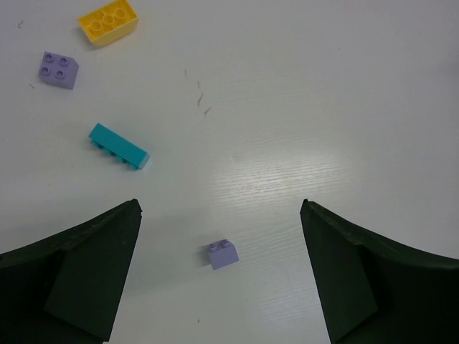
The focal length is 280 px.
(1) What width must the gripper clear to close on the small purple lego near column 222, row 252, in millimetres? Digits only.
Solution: 31
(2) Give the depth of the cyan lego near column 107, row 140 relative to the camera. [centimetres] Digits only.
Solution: 31.1
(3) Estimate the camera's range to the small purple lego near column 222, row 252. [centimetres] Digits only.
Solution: 32.2
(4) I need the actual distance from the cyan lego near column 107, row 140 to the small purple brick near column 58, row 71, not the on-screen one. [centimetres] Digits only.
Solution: 9.9
